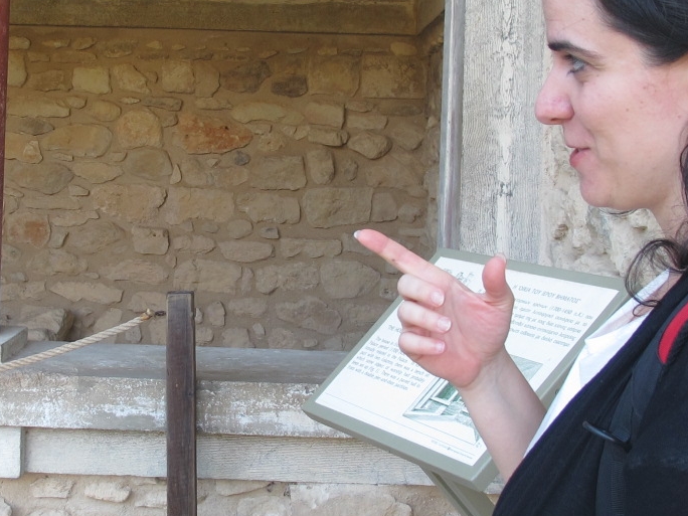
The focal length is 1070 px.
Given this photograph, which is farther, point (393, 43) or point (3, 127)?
point (393, 43)

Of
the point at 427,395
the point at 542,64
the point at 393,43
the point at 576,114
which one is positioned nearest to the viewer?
the point at 576,114

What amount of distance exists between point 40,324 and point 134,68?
4.80 ft

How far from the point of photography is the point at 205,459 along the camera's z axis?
2748 millimetres

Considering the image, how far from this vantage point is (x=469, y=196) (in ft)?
9.41

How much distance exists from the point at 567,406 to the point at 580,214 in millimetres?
1424

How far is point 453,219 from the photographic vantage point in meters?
2.99

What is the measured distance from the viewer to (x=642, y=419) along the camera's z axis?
34.7 inches

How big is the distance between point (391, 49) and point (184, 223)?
1443 millimetres

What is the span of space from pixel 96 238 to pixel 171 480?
132 inches

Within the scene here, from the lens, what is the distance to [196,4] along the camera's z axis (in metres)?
5.58

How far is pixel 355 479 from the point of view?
279 centimetres

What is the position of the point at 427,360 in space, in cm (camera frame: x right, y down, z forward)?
(9, 11, 117)

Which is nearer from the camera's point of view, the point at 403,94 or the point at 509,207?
the point at 509,207

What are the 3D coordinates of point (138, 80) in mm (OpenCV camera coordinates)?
(-1108, -958, 5661)

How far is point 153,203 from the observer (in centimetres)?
576

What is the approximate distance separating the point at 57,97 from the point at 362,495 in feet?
11.8

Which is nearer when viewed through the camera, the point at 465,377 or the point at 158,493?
the point at 465,377

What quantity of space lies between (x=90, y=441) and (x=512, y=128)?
1333 millimetres

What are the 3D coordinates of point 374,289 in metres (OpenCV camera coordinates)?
(0.15, 0.17, 5.87)

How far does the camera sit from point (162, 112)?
5.71 meters

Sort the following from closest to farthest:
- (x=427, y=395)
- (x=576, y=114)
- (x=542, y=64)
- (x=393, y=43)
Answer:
(x=576, y=114) < (x=427, y=395) < (x=542, y=64) < (x=393, y=43)

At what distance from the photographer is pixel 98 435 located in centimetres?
271
